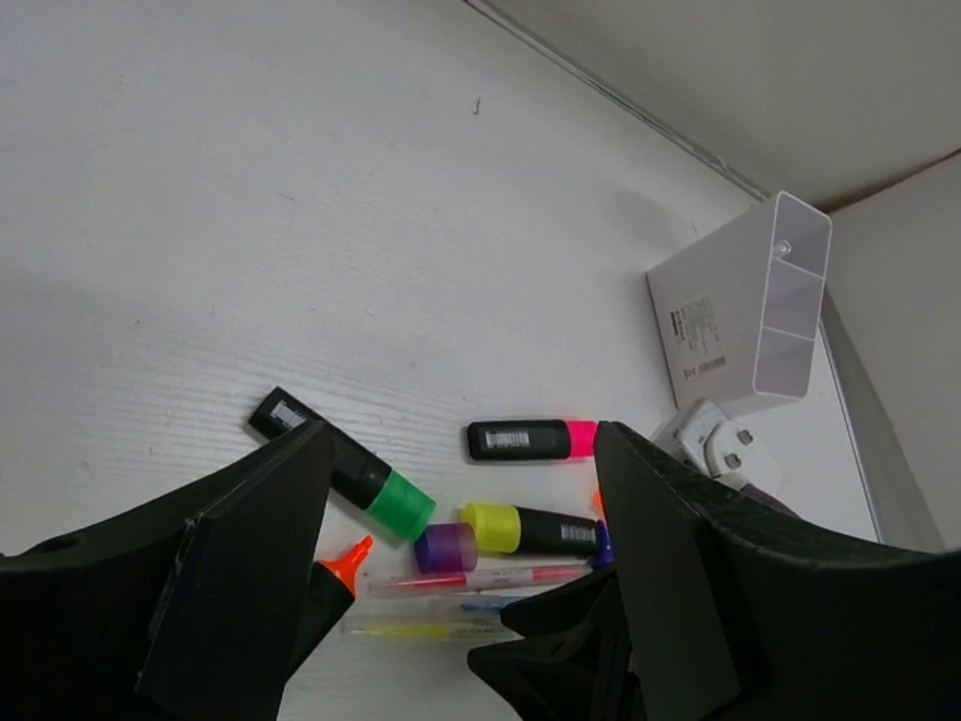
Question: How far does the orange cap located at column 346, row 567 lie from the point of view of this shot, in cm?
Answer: 27.8 cm

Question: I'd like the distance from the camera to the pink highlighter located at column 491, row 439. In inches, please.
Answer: 14.1 in

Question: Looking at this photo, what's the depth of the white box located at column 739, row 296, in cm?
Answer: 46.3 cm

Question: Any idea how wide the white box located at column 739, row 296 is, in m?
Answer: 0.142 m

